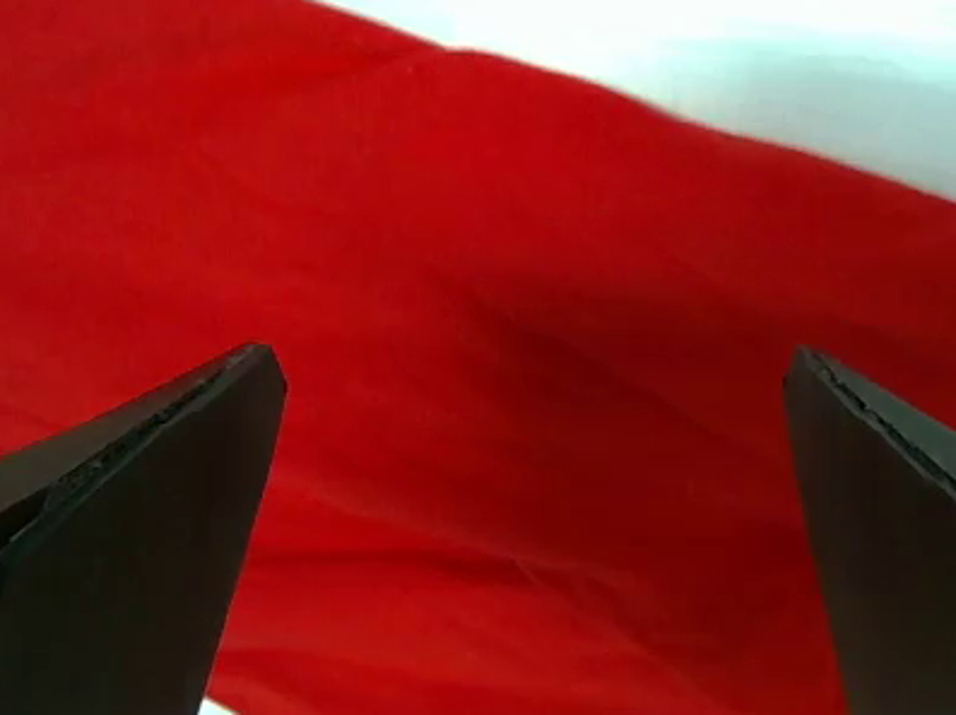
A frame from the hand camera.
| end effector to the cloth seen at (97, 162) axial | 8.6 centimeters. |
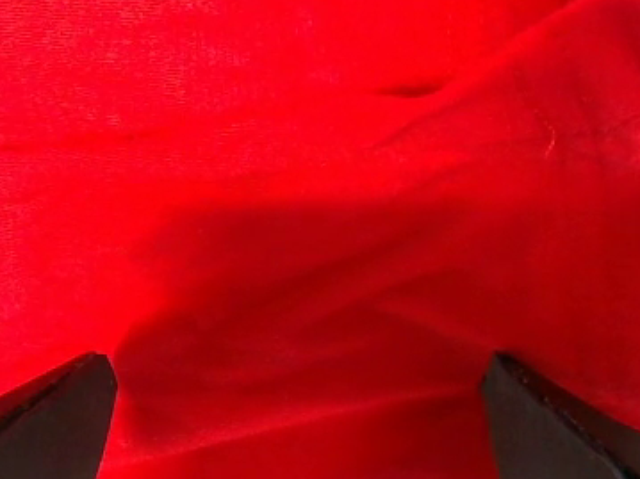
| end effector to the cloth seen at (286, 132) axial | 2.6 centimeters. |
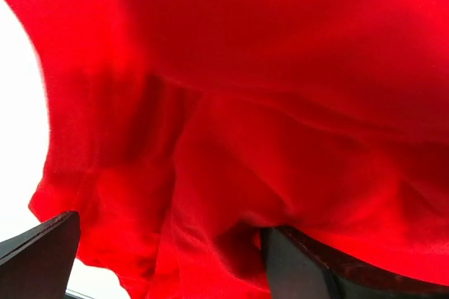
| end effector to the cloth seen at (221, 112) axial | 0.5 centimeters. |
